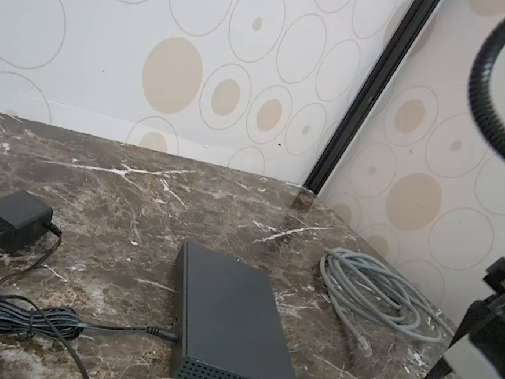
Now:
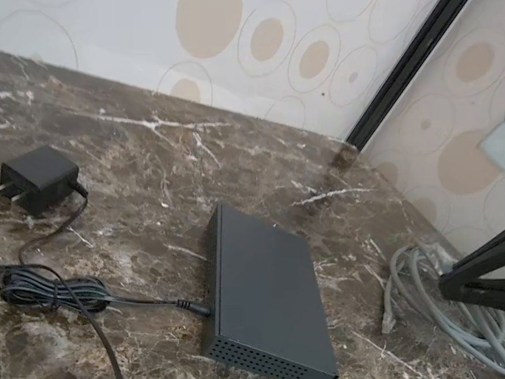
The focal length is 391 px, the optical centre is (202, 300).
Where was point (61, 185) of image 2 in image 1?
[36, 226]
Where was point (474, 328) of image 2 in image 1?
[425, 348]
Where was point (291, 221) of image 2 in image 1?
[253, 256]
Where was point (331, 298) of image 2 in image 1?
[292, 324]
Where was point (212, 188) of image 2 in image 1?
[178, 227]
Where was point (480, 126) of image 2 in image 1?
[419, 171]
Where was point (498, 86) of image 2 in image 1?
[431, 136]
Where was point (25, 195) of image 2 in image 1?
[2, 235]
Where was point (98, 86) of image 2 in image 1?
[71, 138]
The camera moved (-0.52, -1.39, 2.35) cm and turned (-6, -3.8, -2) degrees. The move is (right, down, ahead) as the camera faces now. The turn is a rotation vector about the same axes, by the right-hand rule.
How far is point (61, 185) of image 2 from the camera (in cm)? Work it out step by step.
Same point in image 1: (36, 226)
Lens distortion: small, but non-square pixels can throw off triangulation
Estimated depth: about 30.8 cm
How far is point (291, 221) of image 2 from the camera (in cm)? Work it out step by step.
Same point in image 1: (253, 256)
Lens distortion: small, but non-square pixels can throw off triangulation
Estimated depth: about 47.2 cm
